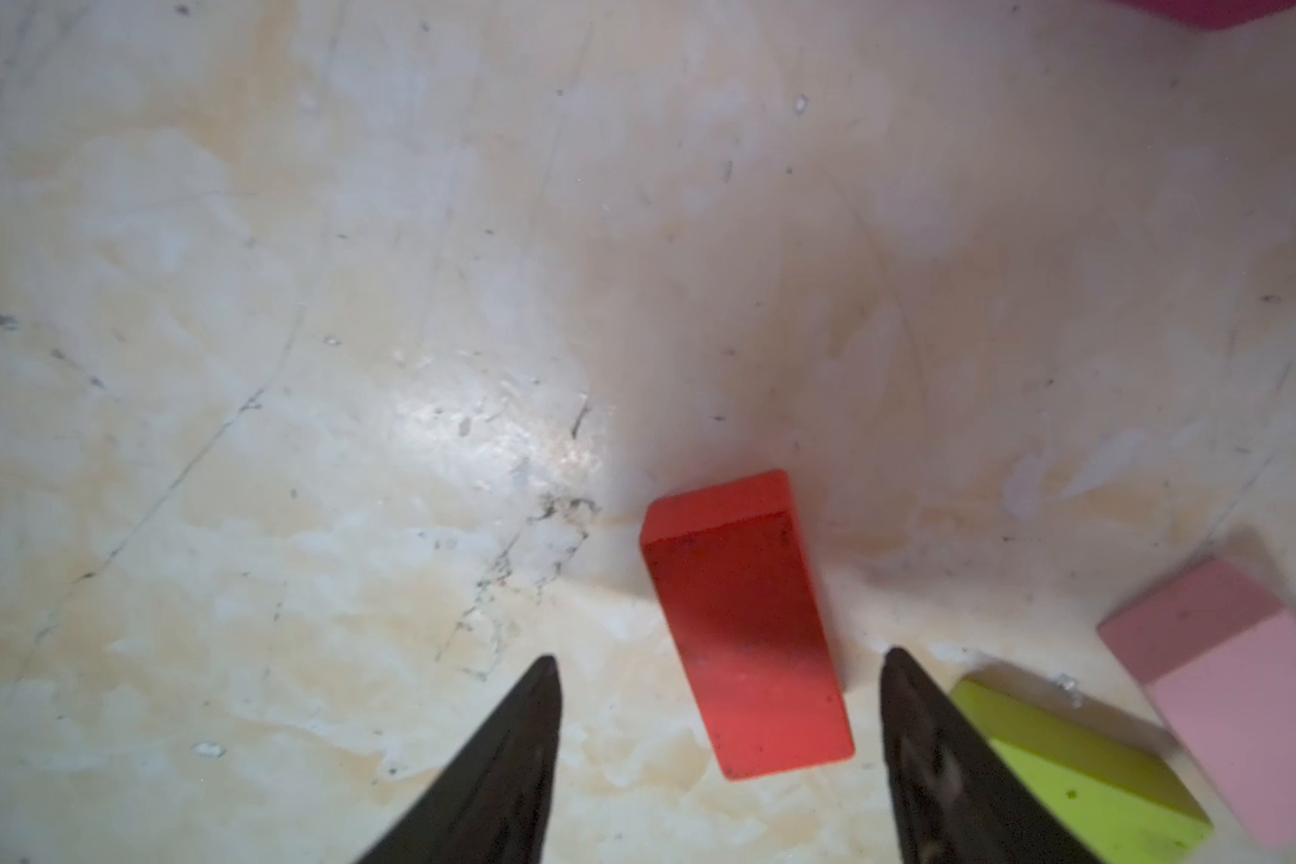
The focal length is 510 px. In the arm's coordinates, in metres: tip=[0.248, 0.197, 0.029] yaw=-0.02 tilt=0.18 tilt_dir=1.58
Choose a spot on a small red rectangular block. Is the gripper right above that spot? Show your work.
Small red rectangular block: at (744, 624)
Where the gripper would land: (712, 661)
Offset right in the image: about 0.006 m
Offset up in the image: about 0.009 m
Image right, in the arm's axes = (cos(yaw), sin(yaw)) = (cos(-0.02), sin(-0.02)) = (1.000, -0.020)
Image up, in the arm's axes = (-sin(yaw), cos(yaw)) = (0.020, 1.000)
Move = offset right * image right + offset up * image up = 0.006 * (1.000, -0.020) + 0.009 * (0.020, 1.000) = (0.006, 0.009) m
Target = tip + move = (0.248, 0.197) + (0.006, 0.009) = (0.254, 0.206) m
Length of the move = sqrt(0.006^2 + 0.009^2) = 0.011 m
Lined up (within 0.02 m)? 0.011 < 0.02, so yes
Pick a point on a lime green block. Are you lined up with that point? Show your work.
Lime green block: at (1081, 781)
Where the gripper would land: (712, 661)
Offset right in the image: about 0.082 m
Offset up in the image: about -0.031 m
Image right, in the arm's axes = (cos(yaw), sin(yaw)) = (cos(-0.02), sin(-0.02)) = (1.000, -0.020)
Image up, in the arm's axes = (-sin(yaw), cos(yaw)) = (0.020, 1.000)
Move = offset right * image right + offset up * image up = 0.082 * (1.000, -0.020) + (-0.031) * (0.020, 1.000) = (0.081, -0.033) m
Target = tip + move = (0.248, 0.197) + (0.081, -0.033) = (0.329, 0.164) m
Length of the move = sqrt(0.081^2 + (-0.033)^2) = 0.087 m
Lined up (within 0.02 m)? 0.087 >= 0.02, so no
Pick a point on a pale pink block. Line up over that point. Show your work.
Pale pink block: at (1238, 703)
Where the gripper would land: (712, 661)
Offset right in the image: about 0.109 m
Offset up in the image: about -0.010 m
Image right, in the arm's axes = (cos(yaw), sin(yaw)) = (cos(-0.02), sin(-0.02)) = (1.000, -0.020)
Image up, in the arm's axes = (-sin(yaw), cos(yaw)) = (0.020, 1.000)
Move = offset right * image right + offset up * image up = 0.109 * (1.000, -0.020) + (-0.010) * (0.020, 1.000) = (0.109, -0.012) m
Target = tip + move = (0.248, 0.197) + (0.109, -0.012) = (0.357, 0.185) m
Length of the move = sqrt(0.109^2 + (-0.012)^2) = 0.110 m
Lined up before moving (within 0.02 m)? 0.110 >= 0.02, so no
